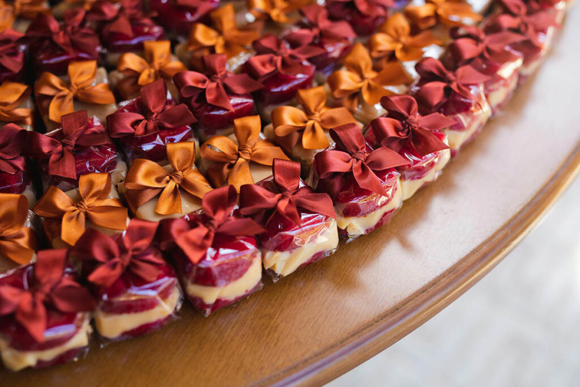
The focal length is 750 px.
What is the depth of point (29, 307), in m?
0.30
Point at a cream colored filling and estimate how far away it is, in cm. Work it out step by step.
Pixel: (135, 319)
Opposite edges: (97, 330), (179, 300)
Span in pixels = √((179 − 97)² + (330 − 300)²) = 87 px
True span ≈ 3.7 cm
Distance from the camera = focal length × true span / span in pixels = 750 × 3.7 / 87 = 31.9 cm
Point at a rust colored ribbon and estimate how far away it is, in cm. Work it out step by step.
Pixel: (208, 225)
Opposite edges: (162, 245), (250, 218)
Span in pixels = √((250 − 162)² + (245 − 218)²) = 92 px
True span ≈ 4.0 cm
Distance from the camera = focal length × true span / span in pixels = 750 × 4.0 / 92 = 32.6 cm
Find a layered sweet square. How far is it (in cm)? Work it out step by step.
Pixel: (214, 251)
Opposite edges: (207, 194), (222, 306)
Span in pixels = √((222 − 207)² + (306 − 194)²) = 113 px
True span ≈ 4.9 cm
Distance from the camera = focal length × true span / span in pixels = 750 × 4.9 / 113 = 32.5 cm
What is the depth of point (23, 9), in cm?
42.6
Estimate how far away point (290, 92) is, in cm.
39.7
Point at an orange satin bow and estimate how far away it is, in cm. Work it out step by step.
Pixel: (83, 207)
Opposite edges: (34, 212), (120, 202)
Span in pixels = √((120 − 34)² + (212 − 202)²) = 87 px
True span ≈ 3.8 cm
Distance from the camera = focal length × true span / span in pixels = 750 × 3.8 / 87 = 32.8 cm
